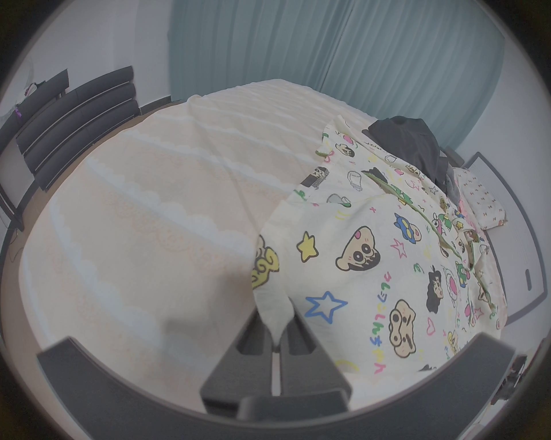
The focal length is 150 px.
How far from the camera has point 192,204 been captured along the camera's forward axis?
114 millimetres

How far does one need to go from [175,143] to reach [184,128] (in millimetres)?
47

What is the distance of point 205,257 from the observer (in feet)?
0.306

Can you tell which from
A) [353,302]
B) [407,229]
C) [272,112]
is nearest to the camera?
[353,302]

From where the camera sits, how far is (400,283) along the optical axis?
9.7 cm

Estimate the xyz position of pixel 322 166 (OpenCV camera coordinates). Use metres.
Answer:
(0.064, -0.072, 0.187)

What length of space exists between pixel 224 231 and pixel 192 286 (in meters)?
0.045

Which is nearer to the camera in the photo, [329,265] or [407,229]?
[329,265]

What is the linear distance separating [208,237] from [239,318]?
0.193ft

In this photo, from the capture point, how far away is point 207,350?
2.44 inches

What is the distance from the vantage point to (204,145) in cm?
16.4

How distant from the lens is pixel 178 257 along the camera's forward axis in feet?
0.289

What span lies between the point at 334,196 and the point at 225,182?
4.27 inches

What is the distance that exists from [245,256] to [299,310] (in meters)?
0.050

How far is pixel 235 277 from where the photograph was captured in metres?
0.091

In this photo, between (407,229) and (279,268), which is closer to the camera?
(279,268)

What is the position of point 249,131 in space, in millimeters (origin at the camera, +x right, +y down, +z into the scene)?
(-39, -136, 206)

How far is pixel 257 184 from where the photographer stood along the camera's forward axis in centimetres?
14.4

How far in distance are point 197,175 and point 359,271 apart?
165mm

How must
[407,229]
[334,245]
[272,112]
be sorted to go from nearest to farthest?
[334,245] → [407,229] → [272,112]

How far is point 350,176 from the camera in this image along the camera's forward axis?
0.617 feet

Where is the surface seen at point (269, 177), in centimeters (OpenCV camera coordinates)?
(-0.5, -4.6, 15.4)
